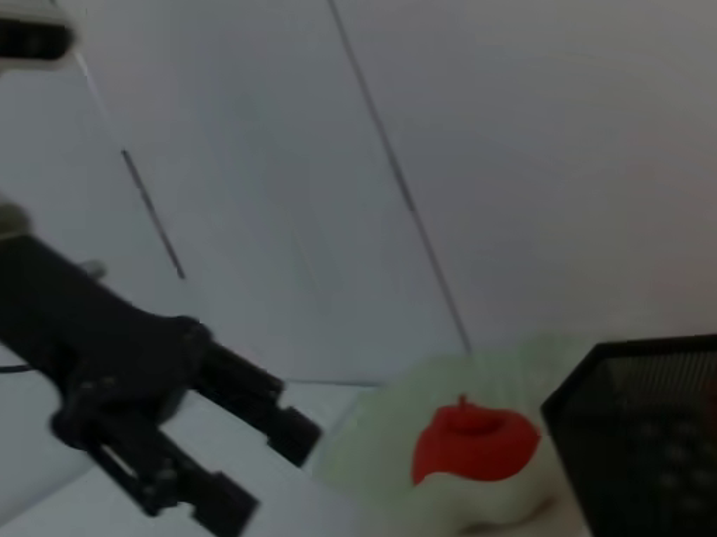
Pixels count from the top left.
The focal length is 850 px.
Operator: Distance, the red fruit at column 471, row 440 to the pale green plate at column 380, row 447? Use inches. Just the number.
Robot: 4.0
Operator: The red fruit at column 471, row 440 or the pale green plate at column 380, row 447, which one's closer?
Robot: red fruit
Operator: how long is the red fruit at column 471, row 440
Use inches. Just the number.
Robot: 2.9
